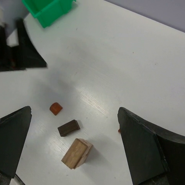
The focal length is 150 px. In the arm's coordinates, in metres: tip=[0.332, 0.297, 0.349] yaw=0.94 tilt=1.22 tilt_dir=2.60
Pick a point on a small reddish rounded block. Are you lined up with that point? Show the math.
Small reddish rounded block: pixel (55, 108)
Spot straight below the gripper: (104, 132)
Gap right in the picture ≈ -0.156 m
Gap up in the picture ≈ 0.080 m
Picture right, in the arm's axes = (cos(yaw), sin(yaw)) = (cos(0.94), sin(0.94)) = (0.590, 0.808)
Picture up, in the arm's axes = (-sin(yaw), cos(yaw)) = (-0.808, 0.590)
Move = gap right * picture right + gap up * picture up = -0.156 * (0.590, 0.808) + 0.080 * (-0.808, 0.590) = (-0.157, -0.079) m
Target = tip + move = (0.332, 0.297) + (-0.157, -0.079) = (0.175, 0.218) m
Length of the move = sqrt((-0.157)^2 + (-0.079)^2) = 0.176 m
Lined up (within 0.02 m)? 0.176 >= 0.02, so no
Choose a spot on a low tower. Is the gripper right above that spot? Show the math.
Low tower: pixel (77, 153)
Spot straight below the gripper: (104, 132)
Gap right in the picture ≈ -0.049 m
Gap up in the picture ≈ -0.051 m
Picture right, in the arm's axes = (cos(yaw), sin(yaw)) = (cos(0.94), sin(0.94)) = (0.590, 0.808)
Picture up, in the arm's axes = (-sin(yaw), cos(yaw)) = (-0.808, 0.590)
Move = gap right * picture right + gap up * picture up = -0.049 * (0.590, 0.808) + (-0.051) * (-0.808, 0.590) = (0.012, -0.070) m
Target = tip + move = (0.332, 0.297) + (0.012, -0.070) = (0.344, 0.227) m
Length of the move = sqrt(0.012^2 + (-0.070)^2) = 0.071 m
Lined up (within 0.02 m)? 0.071 >= 0.02, so no
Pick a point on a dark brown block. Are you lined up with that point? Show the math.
Dark brown block: pixel (68, 127)
Spot straight below the gripper: (104, 132)
Gap right in the picture ≈ -0.104 m
Gap up in the picture ≈ 0.015 m
Picture right, in the arm's axes = (cos(yaw), sin(yaw)) = (cos(0.94), sin(0.94)) = (0.590, 0.808)
Picture up, in the arm's axes = (-sin(yaw), cos(yaw)) = (-0.808, 0.590)
Move = gap right * picture right + gap up * picture up = -0.104 * (0.590, 0.808) + 0.015 * (-0.808, 0.590) = (-0.073, -0.075) m
Target = tip + move = (0.332, 0.297) + (-0.073, -0.075) = (0.259, 0.222) m
Length of the move = sqrt((-0.073)^2 + (-0.075)^2) = 0.105 m
Lined up (within 0.02 m)? 0.105 >= 0.02, so no
